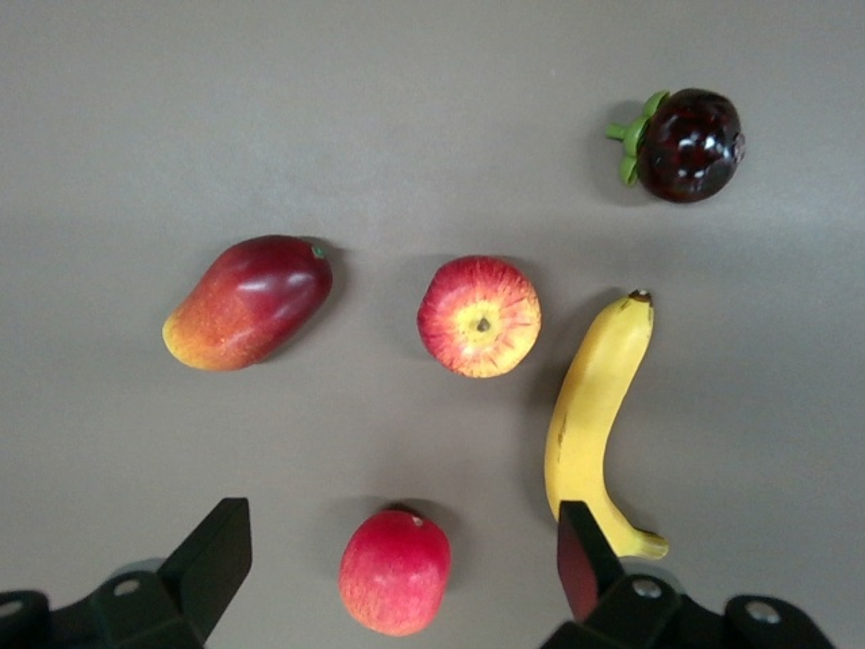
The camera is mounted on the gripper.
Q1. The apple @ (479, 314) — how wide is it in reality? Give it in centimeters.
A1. 6.8 cm.

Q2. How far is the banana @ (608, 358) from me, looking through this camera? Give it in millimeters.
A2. 321 mm.

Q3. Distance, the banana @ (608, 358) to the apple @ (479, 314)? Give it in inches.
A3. 3.5 in.

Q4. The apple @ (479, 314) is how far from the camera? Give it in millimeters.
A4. 296 mm.

